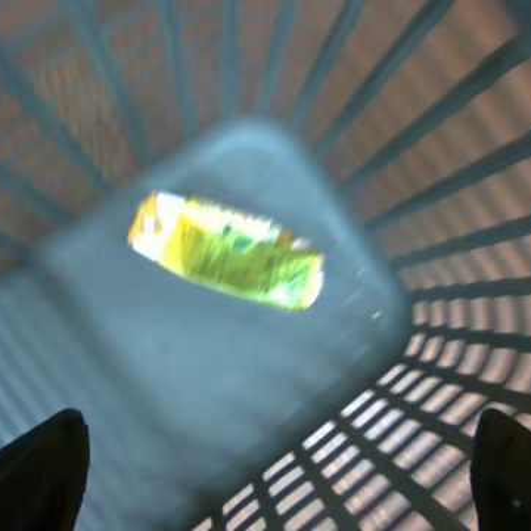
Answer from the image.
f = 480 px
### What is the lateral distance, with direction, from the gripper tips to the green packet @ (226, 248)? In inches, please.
Left: 1.4 inches.

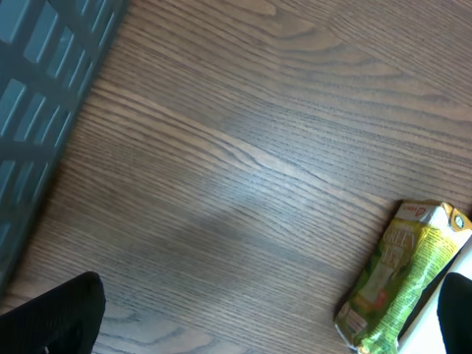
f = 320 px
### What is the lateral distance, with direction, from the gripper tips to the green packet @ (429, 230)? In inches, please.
Right: 4.9 inches.

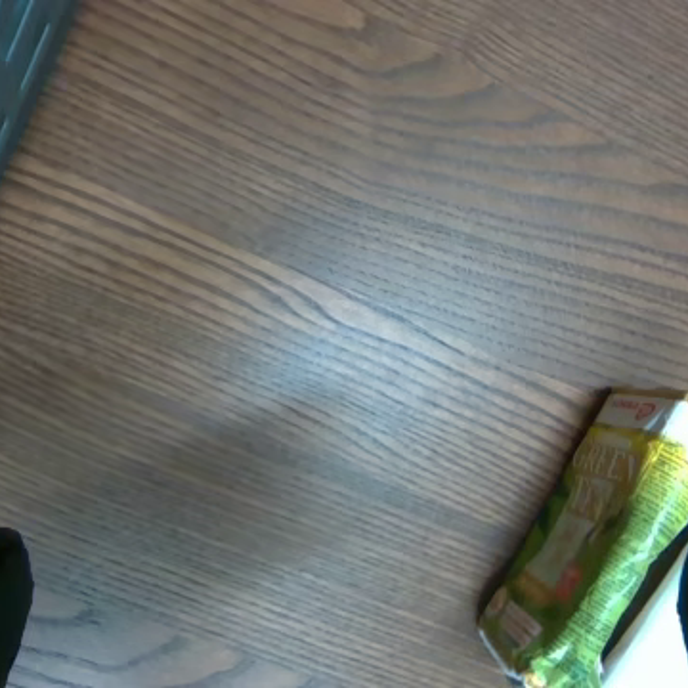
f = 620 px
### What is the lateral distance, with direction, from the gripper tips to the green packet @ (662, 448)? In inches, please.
Right: 4.9 inches.

